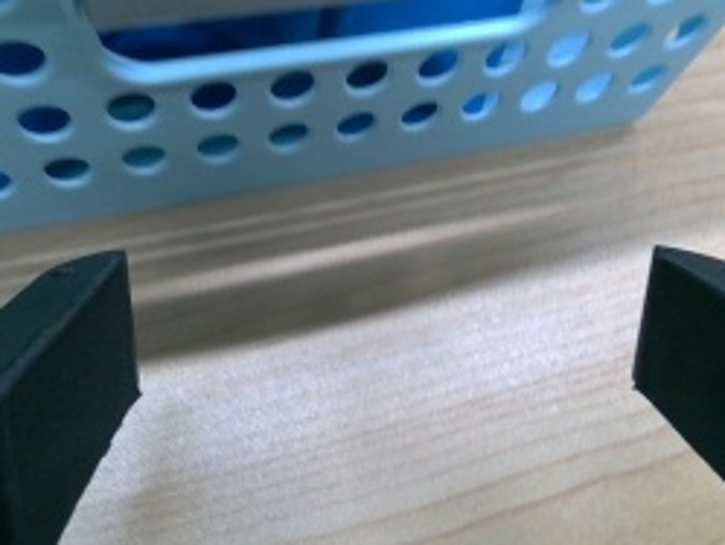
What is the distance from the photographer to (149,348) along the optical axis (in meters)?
0.132

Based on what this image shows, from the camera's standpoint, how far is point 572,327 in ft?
0.487

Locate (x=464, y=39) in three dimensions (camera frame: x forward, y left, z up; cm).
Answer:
(11.9, -1.9, 4.4)

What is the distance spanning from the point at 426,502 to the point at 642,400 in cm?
5.4

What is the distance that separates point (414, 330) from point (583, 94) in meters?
0.072

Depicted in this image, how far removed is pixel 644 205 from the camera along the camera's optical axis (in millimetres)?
168

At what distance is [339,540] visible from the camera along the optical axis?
0.121 meters

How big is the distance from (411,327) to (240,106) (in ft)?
0.199

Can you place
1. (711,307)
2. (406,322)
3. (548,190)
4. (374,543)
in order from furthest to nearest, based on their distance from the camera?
(548,190) > (406,322) > (374,543) > (711,307)

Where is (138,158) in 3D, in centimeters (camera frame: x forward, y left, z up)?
(12.7, 4.6, 2.3)

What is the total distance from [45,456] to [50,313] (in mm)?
17

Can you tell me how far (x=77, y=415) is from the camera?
0.076m

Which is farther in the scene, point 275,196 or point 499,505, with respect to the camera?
point 275,196

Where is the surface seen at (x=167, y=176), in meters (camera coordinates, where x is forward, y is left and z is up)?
(0.131, 0.042, 0.020)

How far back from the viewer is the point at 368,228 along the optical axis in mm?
152

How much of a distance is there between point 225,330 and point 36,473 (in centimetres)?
7.0

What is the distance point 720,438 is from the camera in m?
0.086

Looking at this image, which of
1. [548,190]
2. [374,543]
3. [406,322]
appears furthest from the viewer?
[548,190]

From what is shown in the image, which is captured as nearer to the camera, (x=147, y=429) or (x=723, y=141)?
(x=147, y=429)

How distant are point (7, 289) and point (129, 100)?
0.054 metres

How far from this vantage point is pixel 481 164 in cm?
16.6

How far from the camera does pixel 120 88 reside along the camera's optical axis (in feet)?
0.339

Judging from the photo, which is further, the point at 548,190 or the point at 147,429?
the point at 548,190
